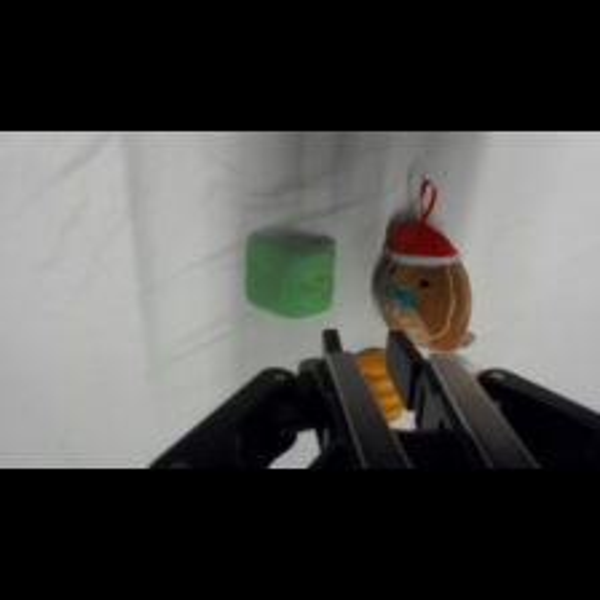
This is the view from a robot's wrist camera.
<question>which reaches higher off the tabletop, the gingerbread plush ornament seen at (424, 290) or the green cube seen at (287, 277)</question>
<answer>the gingerbread plush ornament</answer>
